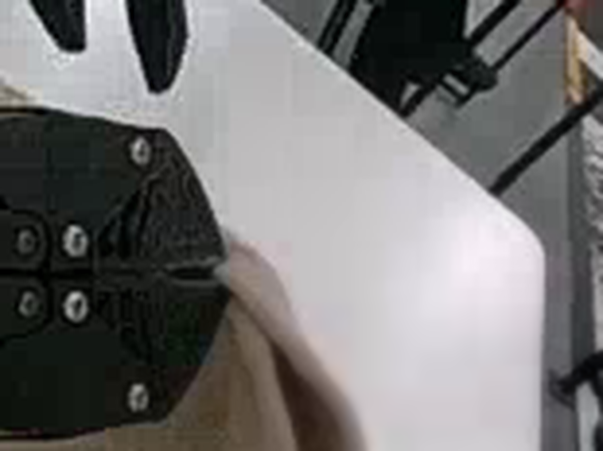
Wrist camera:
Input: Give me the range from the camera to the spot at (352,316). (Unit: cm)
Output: 65.7 centimeters
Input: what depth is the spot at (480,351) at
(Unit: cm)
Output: 73.1 centimeters
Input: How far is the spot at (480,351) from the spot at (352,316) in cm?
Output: 14.4 centimeters
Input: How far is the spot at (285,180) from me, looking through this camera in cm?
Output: 72.4 centimeters
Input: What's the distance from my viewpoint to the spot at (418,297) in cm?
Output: 72.6 centimeters
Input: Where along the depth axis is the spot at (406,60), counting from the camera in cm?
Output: 228.9 centimeters
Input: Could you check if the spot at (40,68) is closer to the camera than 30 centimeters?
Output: No
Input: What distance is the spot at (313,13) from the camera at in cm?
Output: 312.3 centimeters
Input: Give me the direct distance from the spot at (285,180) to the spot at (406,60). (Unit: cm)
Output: 164.4 centimeters
